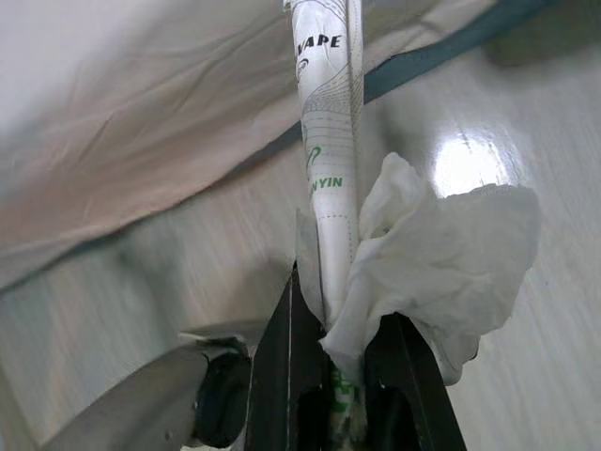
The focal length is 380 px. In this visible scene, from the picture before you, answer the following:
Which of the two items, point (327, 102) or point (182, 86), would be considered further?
point (182, 86)

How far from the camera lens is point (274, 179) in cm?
67.9

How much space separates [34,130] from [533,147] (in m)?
0.60

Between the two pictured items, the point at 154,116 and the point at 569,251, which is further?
the point at 569,251

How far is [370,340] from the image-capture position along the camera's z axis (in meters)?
0.07

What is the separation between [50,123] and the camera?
0.928ft

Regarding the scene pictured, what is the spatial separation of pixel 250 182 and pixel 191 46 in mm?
447

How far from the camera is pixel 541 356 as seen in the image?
57.5 centimetres

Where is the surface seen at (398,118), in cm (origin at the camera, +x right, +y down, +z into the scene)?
(15.6, -16.1, 60.3)

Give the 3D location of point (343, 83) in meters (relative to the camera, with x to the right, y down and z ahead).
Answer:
(0.012, -0.038, 0.105)

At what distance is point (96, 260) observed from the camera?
854 mm

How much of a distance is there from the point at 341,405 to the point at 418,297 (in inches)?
1.01

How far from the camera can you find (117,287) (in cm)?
84.4

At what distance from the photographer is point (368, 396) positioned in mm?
67

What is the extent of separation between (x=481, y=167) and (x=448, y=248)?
545 mm

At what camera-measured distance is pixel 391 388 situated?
0.210ft

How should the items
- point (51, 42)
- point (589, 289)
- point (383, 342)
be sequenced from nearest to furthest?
point (383, 342), point (51, 42), point (589, 289)

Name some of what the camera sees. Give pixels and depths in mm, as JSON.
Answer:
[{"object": "crumpled white tissue", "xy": [442, 254], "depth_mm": 84}, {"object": "rolled white printed wrapper", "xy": [331, 141], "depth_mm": 95}]
